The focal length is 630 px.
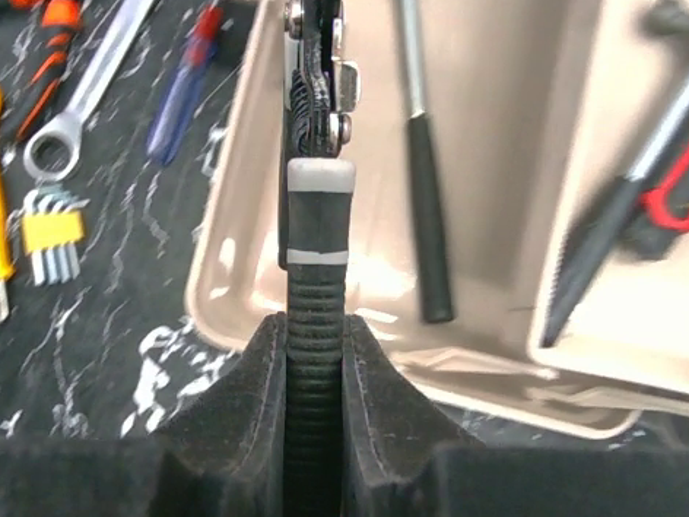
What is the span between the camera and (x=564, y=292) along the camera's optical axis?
263mm

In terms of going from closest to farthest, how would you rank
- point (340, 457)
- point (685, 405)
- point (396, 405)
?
point (396, 405)
point (340, 457)
point (685, 405)

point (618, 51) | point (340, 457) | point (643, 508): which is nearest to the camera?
point (643, 508)

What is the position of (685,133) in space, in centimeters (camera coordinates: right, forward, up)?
(14.6, 27.4, 5.4)

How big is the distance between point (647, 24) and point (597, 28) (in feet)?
0.19

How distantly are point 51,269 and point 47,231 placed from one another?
0.02m

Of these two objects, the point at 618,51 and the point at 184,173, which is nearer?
the point at 618,51

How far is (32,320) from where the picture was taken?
37.9cm

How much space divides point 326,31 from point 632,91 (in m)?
0.21

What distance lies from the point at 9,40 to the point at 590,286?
374mm

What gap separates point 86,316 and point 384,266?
0.19 m

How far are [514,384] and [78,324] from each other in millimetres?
257

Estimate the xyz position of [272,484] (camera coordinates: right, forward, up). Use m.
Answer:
(-0.010, 0.083, -0.030)

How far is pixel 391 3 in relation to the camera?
0.41m

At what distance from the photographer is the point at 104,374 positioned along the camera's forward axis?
0.38 m

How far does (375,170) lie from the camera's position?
403mm

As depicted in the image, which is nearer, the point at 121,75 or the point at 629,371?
the point at 629,371

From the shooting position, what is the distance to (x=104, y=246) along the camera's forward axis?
0.39m

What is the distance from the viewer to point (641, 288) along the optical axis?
0.28m

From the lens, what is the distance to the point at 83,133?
392mm

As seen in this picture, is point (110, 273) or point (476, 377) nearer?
point (476, 377)

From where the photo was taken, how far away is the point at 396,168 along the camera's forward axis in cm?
40.4

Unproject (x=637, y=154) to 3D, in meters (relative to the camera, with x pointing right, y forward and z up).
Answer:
(0.128, 0.281, 0.046)
